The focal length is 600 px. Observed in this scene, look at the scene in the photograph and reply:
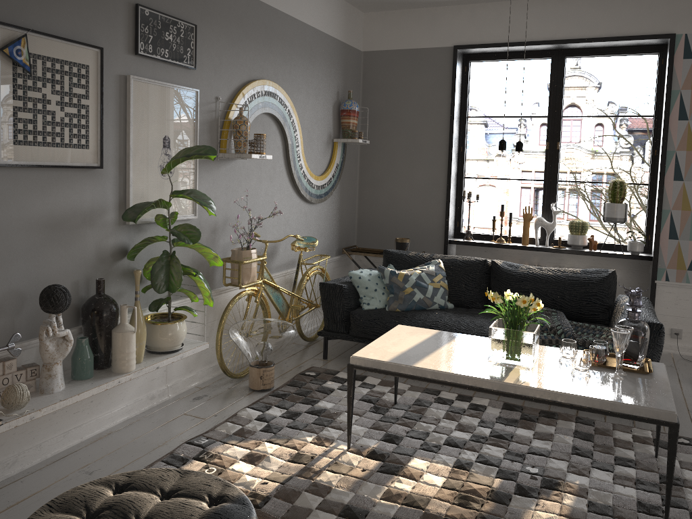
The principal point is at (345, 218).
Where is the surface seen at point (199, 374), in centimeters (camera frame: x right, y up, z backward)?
(-96, -102, -392)

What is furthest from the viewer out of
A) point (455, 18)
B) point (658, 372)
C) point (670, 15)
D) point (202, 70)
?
point (455, 18)

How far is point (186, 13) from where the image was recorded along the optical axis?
11.8 ft

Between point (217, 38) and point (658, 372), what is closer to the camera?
point (658, 372)

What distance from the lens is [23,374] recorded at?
2628 mm

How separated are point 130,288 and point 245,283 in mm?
824

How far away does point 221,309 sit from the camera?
4.12 meters

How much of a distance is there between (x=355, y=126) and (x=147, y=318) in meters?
2.87

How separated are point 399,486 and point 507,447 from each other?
751 mm

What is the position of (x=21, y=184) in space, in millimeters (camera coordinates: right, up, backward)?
(-1454, 155, -2682)

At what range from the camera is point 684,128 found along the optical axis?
488 centimetres

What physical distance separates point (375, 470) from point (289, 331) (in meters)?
1.16

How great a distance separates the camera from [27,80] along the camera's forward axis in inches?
104

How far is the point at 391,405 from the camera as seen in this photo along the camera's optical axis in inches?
143

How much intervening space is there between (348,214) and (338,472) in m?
3.40

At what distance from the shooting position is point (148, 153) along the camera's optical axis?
132 inches

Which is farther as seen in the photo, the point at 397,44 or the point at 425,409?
the point at 397,44

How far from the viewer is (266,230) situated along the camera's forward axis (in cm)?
459

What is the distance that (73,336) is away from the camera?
9.81 feet

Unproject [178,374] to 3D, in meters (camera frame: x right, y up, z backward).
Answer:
(-1.05, -0.98, -3.75)

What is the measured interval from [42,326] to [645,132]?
35071 millimetres

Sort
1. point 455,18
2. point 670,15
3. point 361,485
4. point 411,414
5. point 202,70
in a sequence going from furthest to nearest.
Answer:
point 455,18 → point 670,15 → point 202,70 → point 411,414 → point 361,485

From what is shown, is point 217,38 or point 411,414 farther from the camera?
point 217,38
